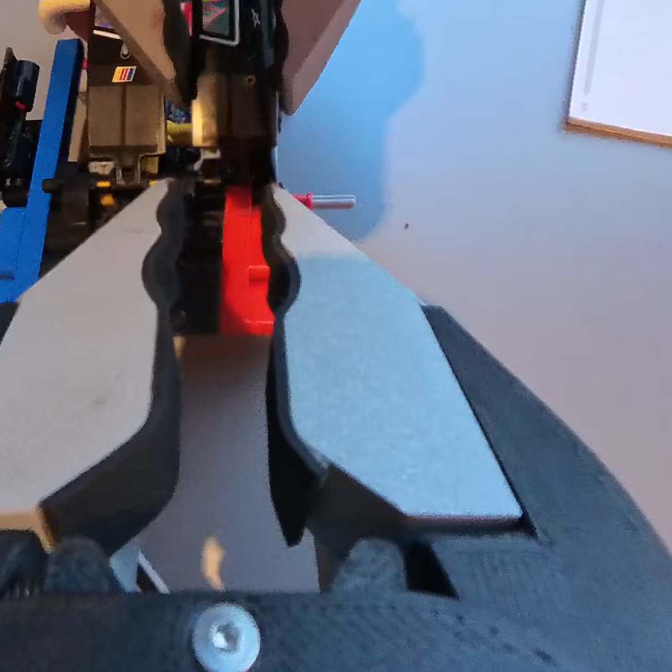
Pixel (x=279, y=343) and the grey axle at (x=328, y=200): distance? That's roughly 11.9 cm.
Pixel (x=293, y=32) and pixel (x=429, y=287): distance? That's roughly 10.9 cm.
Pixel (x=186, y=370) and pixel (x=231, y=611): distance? That's roughly 15.4 cm.
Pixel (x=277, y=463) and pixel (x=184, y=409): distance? That's roughly 12.9 cm.
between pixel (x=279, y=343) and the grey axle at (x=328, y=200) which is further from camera The farther one is the grey axle at (x=328, y=200).
